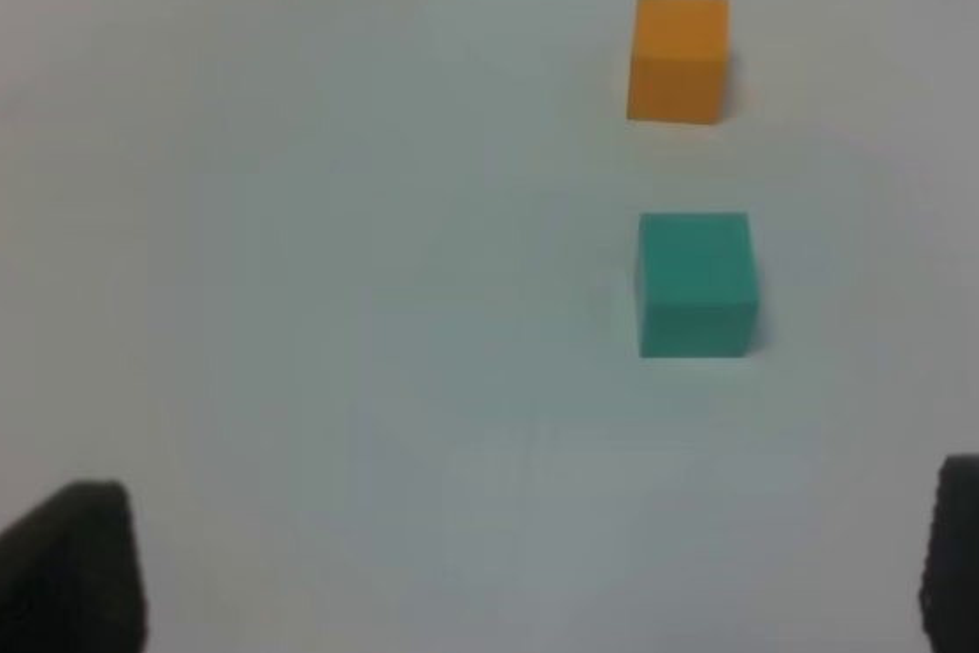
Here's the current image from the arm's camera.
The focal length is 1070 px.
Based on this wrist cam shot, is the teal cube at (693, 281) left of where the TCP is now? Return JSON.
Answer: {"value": false}
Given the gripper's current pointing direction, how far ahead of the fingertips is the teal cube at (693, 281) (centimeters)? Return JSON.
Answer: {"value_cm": 24.9}
